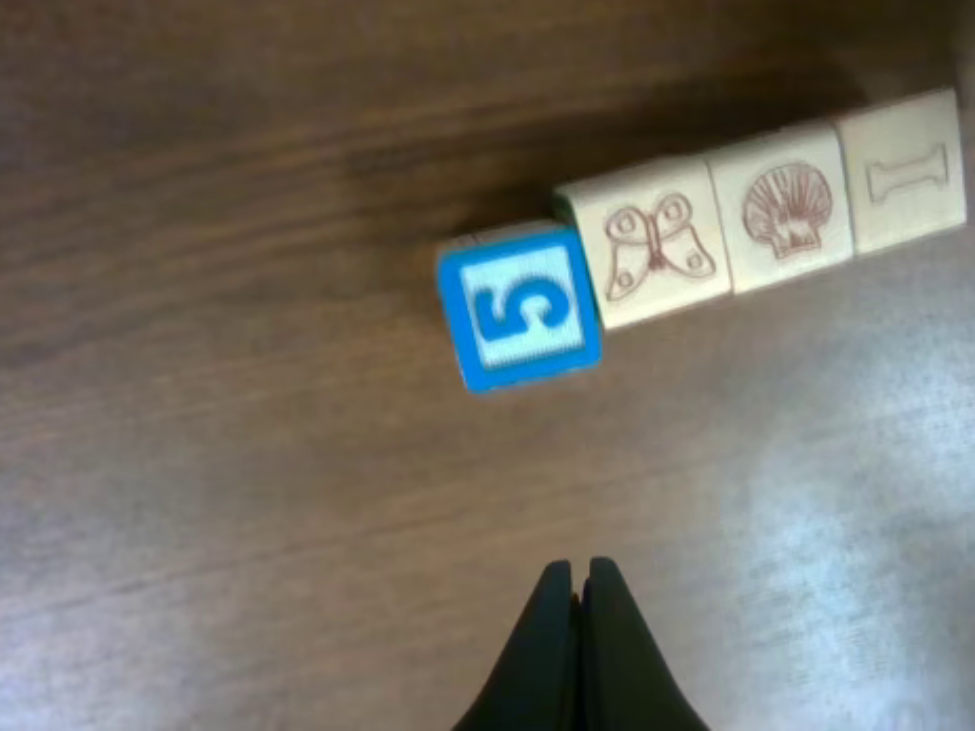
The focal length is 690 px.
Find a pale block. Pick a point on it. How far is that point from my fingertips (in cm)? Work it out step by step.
Where the fingertips would meet: pixel (581, 595), depth ≈ 9.5 cm
Pale block: pixel (902, 137), depth ≈ 15.0 cm
Ahead = object depth − fingertip depth = 15.0 − 9.5 = 5.5 cm
Right of the fingertips ≈ 7.0 cm
Down from the fingertips ≈ -8.1 cm
Straight-line distance = √(ahead² + right² + down²) = √(5.5² + 7.0² + (-8.1)²) = 12.0 cm
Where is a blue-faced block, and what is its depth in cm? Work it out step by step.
Position in the image: (516, 298)
Edge pixels: (504, 237), (534, 379)
Apparent span = √((534 − 504)² + (379 − 237)²) = 145 px
True span ≈ 3.0 cm
Depth = focal length × true span ÷ apparent span = 690 × 3.0 ÷ 145 = 14.3 cm
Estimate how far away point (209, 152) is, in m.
0.152
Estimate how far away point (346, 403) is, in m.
0.171
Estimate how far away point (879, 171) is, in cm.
15.0
